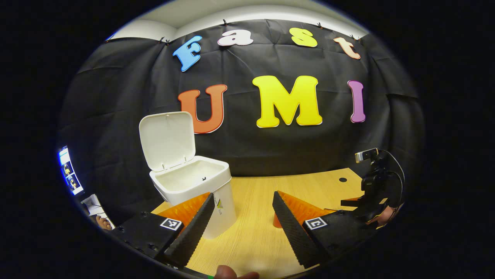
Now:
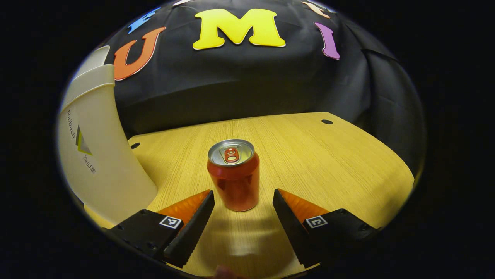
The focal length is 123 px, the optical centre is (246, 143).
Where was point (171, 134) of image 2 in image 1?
[235, 181]
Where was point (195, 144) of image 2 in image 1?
[255, 192]
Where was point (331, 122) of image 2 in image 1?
[345, 180]
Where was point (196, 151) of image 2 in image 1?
[257, 199]
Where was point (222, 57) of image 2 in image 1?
[277, 135]
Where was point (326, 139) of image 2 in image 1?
[335, 196]
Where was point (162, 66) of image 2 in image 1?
[232, 133]
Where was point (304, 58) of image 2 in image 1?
[334, 131]
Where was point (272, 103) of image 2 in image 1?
[307, 167]
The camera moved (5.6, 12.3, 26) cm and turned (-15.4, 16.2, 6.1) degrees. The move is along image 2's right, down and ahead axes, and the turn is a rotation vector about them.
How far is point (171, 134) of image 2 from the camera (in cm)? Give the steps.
In image 1: (235, 181)
Lens distortion: too large to triangulate
Depth ~ 43.1 cm
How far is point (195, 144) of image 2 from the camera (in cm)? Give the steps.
In image 1: (255, 192)
Lens distortion: too large to triangulate
Depth ~ 35.3 cm
